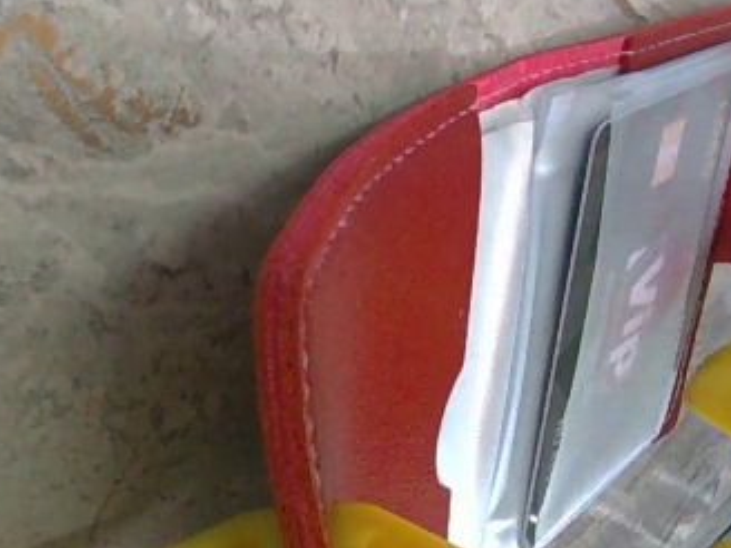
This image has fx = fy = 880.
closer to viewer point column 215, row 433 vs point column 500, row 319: point column 215, row 433
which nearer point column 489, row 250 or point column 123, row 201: point column 123, row 201
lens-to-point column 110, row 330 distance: 87 mm
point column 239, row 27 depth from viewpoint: 85 mm
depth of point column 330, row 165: 96 mm
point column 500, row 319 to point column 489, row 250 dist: 14 mm
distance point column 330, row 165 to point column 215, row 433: 35 mm
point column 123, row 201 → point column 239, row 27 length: 21 mm
